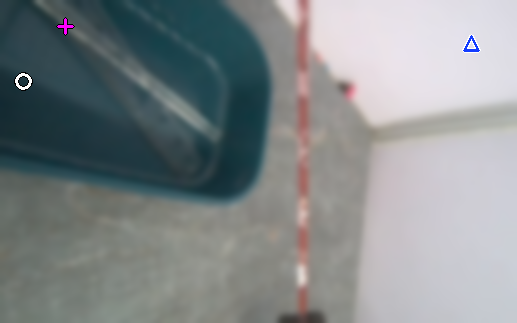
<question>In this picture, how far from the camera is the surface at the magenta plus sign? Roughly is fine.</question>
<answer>22 centimeters</answer>
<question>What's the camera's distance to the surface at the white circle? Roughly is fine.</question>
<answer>20 centimeters</answer>
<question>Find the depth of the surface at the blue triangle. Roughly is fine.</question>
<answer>40 centimeters</answer>
